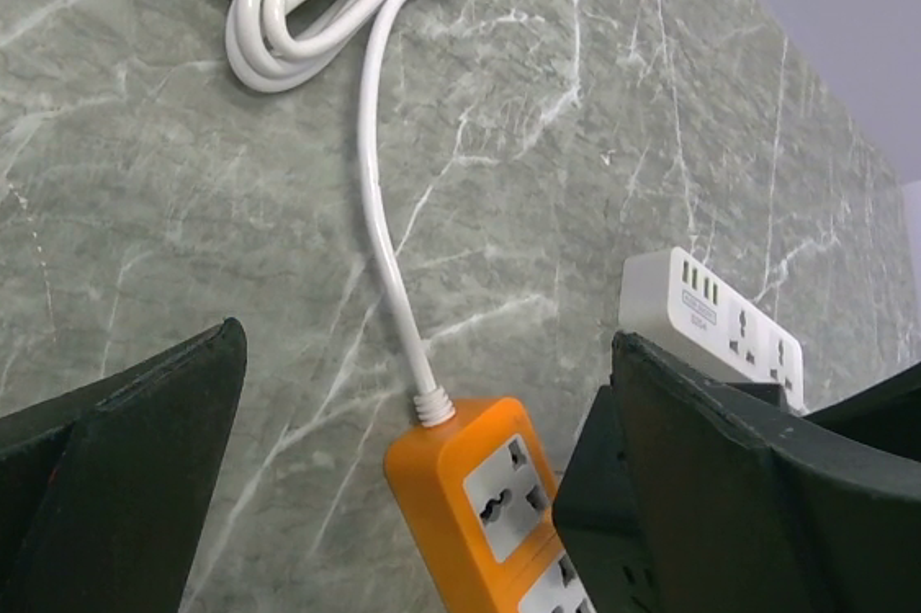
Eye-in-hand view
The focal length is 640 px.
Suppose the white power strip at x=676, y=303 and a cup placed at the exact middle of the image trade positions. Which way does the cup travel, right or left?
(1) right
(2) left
(1) right
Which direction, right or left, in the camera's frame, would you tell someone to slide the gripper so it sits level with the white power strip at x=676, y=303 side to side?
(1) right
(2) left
(1) right
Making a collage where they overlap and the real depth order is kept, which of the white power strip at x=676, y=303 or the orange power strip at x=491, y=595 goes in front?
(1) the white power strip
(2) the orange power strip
(2) the orange power strip
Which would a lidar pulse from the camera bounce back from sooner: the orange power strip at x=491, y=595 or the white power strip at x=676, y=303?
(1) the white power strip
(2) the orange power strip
(2) the orange power strip
